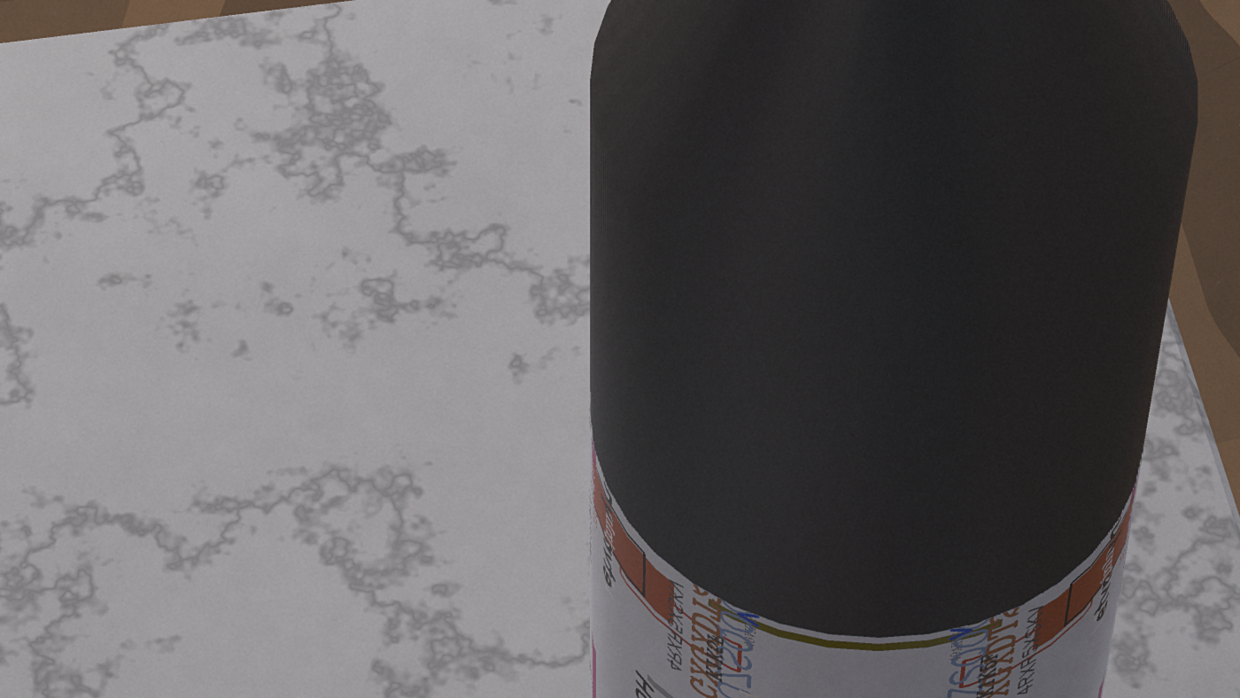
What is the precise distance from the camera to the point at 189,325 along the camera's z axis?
0.886 m

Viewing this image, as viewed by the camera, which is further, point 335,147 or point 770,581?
point 335,147

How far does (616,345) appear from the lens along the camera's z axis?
635 mm

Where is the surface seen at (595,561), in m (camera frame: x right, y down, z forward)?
(-0.004, 0.035, 0.694)

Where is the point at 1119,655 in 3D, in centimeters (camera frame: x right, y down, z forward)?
(9.8, 6.0, 83.6)

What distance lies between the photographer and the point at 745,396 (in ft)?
2.008

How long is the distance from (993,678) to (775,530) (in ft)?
0.178

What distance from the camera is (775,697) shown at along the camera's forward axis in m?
0.667

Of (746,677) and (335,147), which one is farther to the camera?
(335,147)

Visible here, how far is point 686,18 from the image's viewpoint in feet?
1.945

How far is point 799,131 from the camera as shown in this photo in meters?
0.582

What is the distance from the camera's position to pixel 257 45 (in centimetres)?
93.5

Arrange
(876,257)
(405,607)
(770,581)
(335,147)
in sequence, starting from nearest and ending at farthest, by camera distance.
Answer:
(876,257)
(770,581)
(405,607)
(335,147)

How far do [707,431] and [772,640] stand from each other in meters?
0.046

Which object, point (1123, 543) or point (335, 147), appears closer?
point (1123, 543)

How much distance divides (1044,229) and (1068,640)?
0.352 feet

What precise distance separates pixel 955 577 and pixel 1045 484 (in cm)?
2.1

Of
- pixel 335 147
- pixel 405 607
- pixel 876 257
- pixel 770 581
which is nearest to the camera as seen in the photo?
pixel 876 257

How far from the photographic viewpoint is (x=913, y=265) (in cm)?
58.6

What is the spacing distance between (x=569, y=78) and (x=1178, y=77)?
334 mm

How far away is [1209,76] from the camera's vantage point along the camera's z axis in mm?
1803

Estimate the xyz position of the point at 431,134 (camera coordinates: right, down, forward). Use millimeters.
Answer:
(-41, -46, 919)
